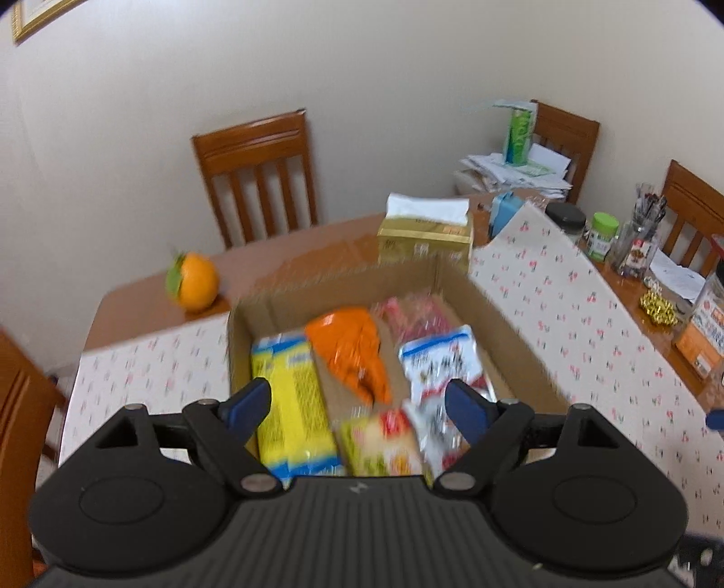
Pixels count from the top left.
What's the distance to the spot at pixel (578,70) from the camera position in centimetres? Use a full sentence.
By my estimate, the spot at pixel (578,70) is 85.1 centimeters from the camera.
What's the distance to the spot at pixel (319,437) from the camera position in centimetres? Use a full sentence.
By my estimate, the spot at pixel (319,437) is 26.5 centimeters from the camera.
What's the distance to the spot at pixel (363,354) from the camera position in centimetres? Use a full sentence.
By my estimate, the spot at pixel (363,354) is 33.4 centimeters from the camera.
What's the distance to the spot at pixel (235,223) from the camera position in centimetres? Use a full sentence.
By my estimate, the spot at pixel (235,223) is 112.8 centimeters from the camera.
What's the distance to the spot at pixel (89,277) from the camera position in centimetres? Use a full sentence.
By my estimate, the spot at pixel (89,277) is 107.4 centimeters from the camera.
